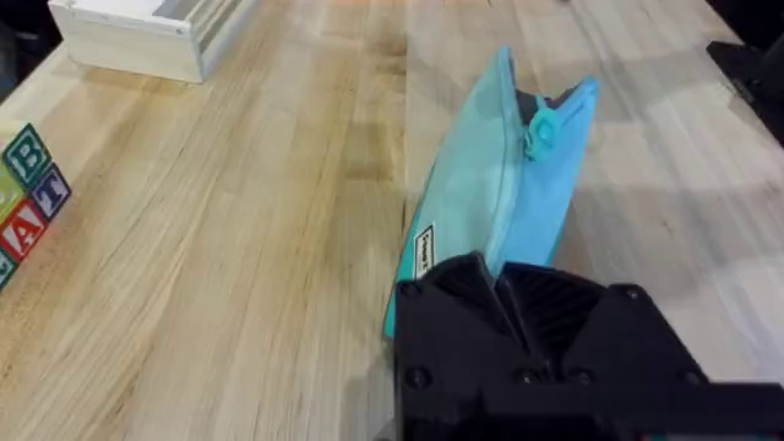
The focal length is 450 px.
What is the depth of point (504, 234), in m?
0.212
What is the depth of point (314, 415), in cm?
23.4
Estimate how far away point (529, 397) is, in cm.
9.3
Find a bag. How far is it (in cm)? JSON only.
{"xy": [483, 201], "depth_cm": 22.5}
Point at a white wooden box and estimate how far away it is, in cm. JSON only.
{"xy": [146, 30], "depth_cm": 36.0}
